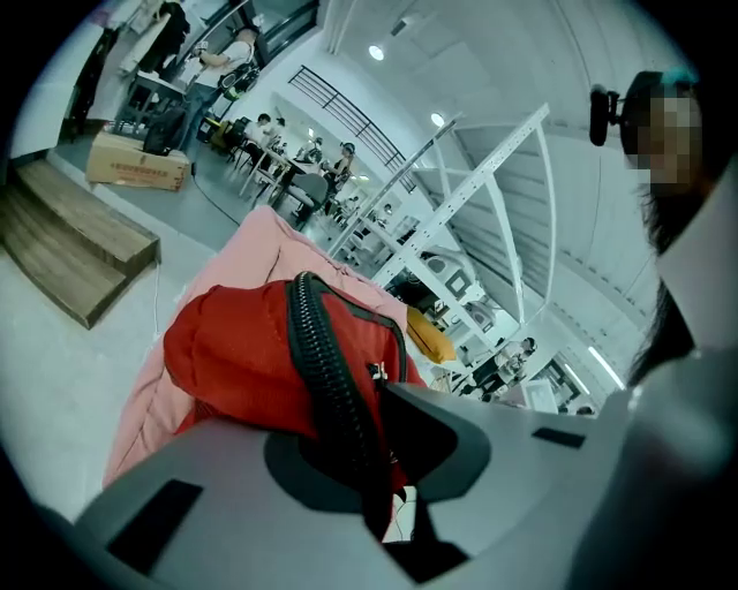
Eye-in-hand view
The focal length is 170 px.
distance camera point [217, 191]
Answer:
Approximately 142.7 cm.
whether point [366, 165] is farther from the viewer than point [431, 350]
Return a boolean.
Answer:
True
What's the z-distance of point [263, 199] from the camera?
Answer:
Approximately 212.2 cm.
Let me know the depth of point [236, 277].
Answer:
Approximately 36.4 cm.
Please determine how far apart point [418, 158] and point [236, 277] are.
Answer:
Approximately 108.0 cm.
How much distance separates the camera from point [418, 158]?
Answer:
Approximately 84.9 cm.
